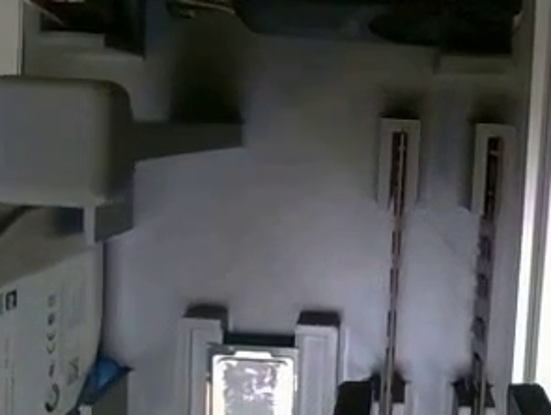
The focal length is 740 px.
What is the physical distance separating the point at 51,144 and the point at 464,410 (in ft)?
0.616

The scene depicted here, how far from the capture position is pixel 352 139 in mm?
295

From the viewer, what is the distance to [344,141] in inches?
11.63

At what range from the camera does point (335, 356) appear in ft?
0.984

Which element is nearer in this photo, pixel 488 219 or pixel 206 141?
pixel 206 141

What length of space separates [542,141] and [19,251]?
19.8cm

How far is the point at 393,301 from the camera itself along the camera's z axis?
29.8 centimetres

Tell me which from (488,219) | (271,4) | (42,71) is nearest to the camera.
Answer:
(271,4)

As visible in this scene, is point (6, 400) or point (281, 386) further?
point (281, 386)

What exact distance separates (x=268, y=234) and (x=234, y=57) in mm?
73

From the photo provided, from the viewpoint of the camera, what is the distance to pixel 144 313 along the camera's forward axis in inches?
12.52

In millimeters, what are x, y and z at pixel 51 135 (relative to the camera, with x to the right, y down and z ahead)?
(-49, -16, 172)

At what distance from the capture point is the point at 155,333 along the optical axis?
319 mm

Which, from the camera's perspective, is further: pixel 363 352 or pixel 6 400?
pixel 363 352

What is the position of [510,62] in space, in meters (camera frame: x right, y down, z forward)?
(0.093, -0.057, 0.282)

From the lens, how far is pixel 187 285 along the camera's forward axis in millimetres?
314

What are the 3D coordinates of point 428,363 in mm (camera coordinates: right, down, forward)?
(63, 64, 302)

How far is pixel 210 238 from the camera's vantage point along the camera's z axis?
31.0cm

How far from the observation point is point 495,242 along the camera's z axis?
0.955ft

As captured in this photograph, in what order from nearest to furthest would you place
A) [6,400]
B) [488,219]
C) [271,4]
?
[271,4]
[6,400]
[488,219]

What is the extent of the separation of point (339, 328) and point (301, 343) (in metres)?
0.016

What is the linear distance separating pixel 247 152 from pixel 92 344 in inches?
3.86
